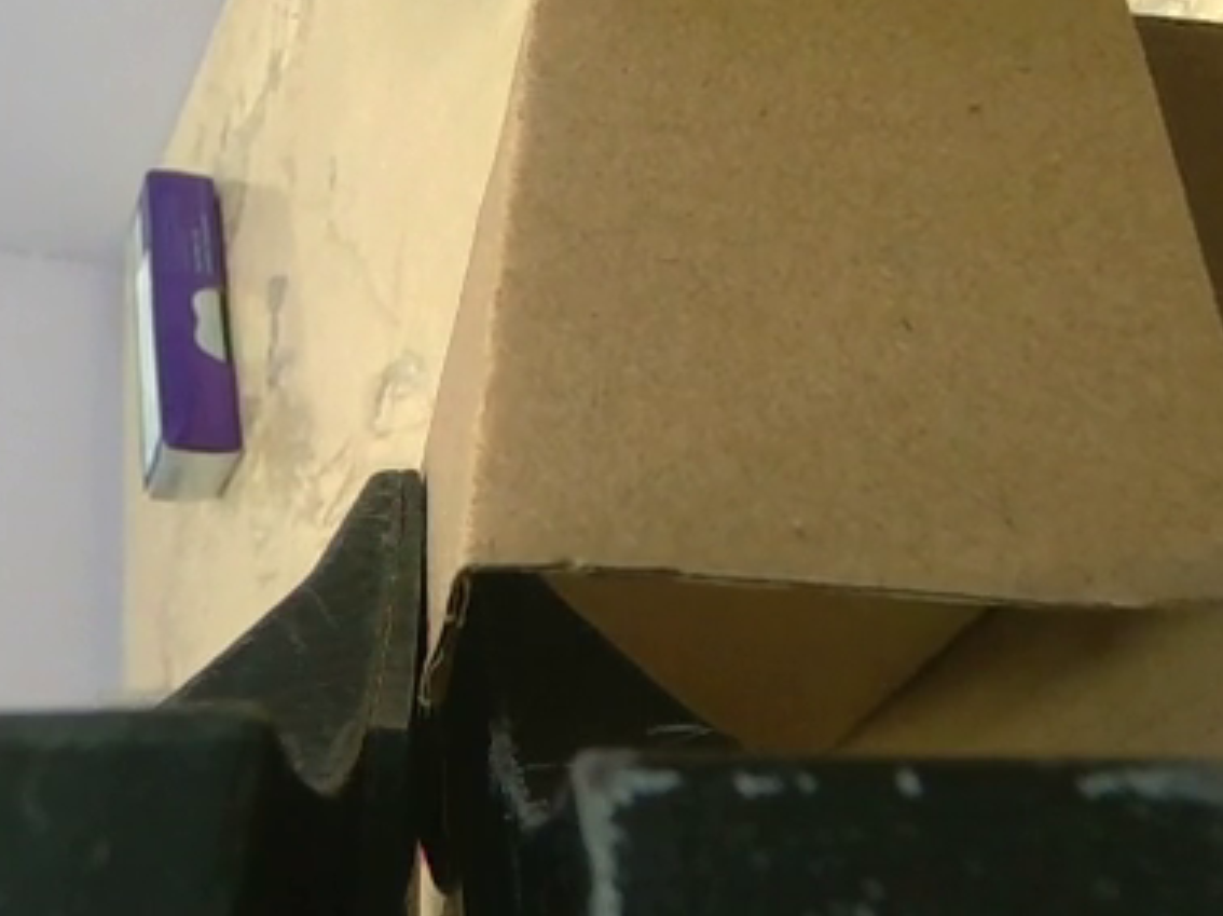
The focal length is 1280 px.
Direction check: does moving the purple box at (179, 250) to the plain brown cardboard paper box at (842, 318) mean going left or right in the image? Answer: right
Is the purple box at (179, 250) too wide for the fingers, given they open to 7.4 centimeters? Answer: no
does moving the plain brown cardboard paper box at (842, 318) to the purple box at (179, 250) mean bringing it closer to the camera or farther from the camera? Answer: farther
